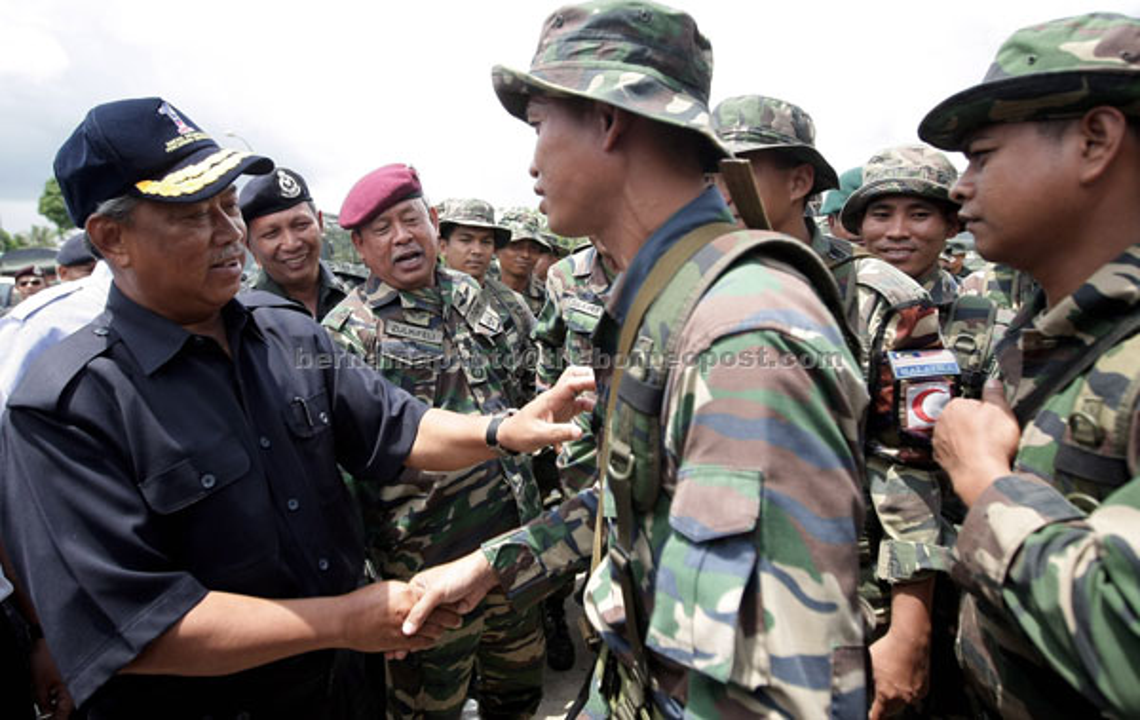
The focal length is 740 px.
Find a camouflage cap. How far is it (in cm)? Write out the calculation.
Position in the image: (772, 132)
Endpoints: (717, 105), (838, 179)
Size in pixels = √((838 - 717)² + (179 - 105)²) = 142 px
True size ≈ 30.7 cm
Distance = focal length × true size / size in pixels = 740 × 30.7 / 142 = 160.0 cm
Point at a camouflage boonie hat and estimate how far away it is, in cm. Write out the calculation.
Position in the image: (901, 179)
Endpoints: (844, 204), (949, 162)
Size in pixels = √((949 - 844)² + (204 - 162)²) = 113 px
True size ≈ 26.8 cm
Distance = focal length × true size / size in pixels = 740 × 26.8 / 113 = 175.5 cm
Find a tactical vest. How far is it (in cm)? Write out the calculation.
Position in the image: (648, 397)
Endpoints: (610, 698), (721, 223)
Size in pixels = √((721 - 610)² + (698 - 223)²) = 488 px
True size ≈ 57.8 cm
Distance = focal length × true size / size in pixels = 740 × 57.8 / 488 = 87.6 cm
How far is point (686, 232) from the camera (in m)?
0.933
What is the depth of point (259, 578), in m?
1.107
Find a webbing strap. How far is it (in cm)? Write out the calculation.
Position in the image: (627, 344)
Endpoints: (589, 568), (700, 227)
Size in pixels = √((700 - 589)² + (568 - 227)²) = 359 px
True size ≈ 44.1 cm
Distance = focal length × true size / size in pixels = 740 × 44.1 / 359 = 90.9 cm
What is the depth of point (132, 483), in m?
1.029
